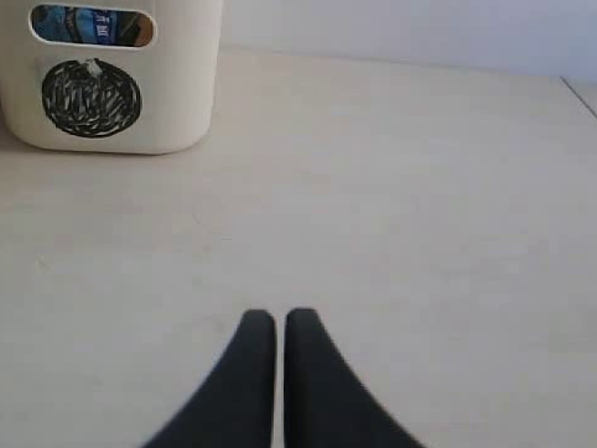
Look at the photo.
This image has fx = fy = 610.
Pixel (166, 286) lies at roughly 0.37 m from the camera.
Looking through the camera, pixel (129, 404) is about 0.31 m away.
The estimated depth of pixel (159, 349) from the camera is 0.33 m.
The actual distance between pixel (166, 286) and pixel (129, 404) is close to 0.08 m.
